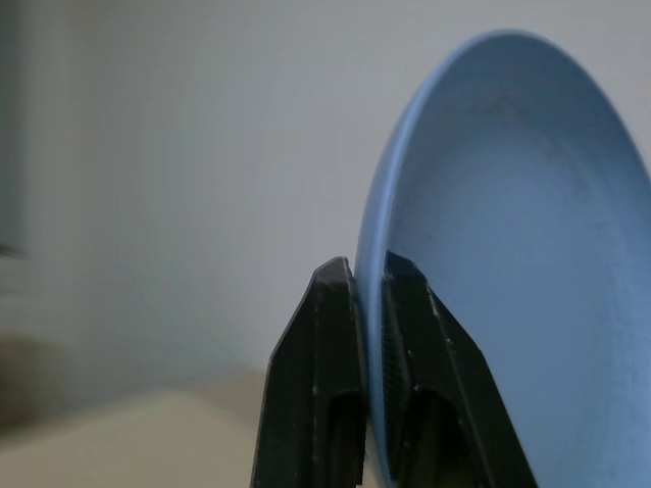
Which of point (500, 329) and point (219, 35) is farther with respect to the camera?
point (219, 35)

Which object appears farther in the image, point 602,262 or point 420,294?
point 602,262

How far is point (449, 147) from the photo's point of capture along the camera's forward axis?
0.121 meters

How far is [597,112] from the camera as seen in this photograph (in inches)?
6.20

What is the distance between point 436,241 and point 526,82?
66 millimetres

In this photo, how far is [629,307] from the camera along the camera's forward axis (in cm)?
17.4

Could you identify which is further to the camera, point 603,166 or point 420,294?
point 603,166

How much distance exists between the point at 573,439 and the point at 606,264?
2.94 inches

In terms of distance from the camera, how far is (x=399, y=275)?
2.96 inches

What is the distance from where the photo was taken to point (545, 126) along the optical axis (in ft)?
0.499

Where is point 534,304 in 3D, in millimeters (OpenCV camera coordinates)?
(78, 23, 150)

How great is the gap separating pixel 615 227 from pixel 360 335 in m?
0.164

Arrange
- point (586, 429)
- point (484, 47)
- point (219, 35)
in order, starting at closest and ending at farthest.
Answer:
point (484, 47)
point (586, 429)
point (219, 35)

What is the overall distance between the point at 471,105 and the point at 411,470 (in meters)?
0.104

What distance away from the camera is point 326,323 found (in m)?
0.066

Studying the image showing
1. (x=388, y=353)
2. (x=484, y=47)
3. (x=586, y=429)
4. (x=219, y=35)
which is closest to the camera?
(x=388, y=353)

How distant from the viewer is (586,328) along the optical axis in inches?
6.60

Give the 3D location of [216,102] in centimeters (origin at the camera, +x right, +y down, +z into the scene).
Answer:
(-21.5, -28.1, 79.3)

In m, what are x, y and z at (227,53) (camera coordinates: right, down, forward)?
(-0.192, -0.373, 0.780)

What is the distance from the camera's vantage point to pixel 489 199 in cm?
13.6

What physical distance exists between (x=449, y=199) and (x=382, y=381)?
0.073 metres

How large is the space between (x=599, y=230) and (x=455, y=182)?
9.3 cm

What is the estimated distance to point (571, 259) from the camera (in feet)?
0.548
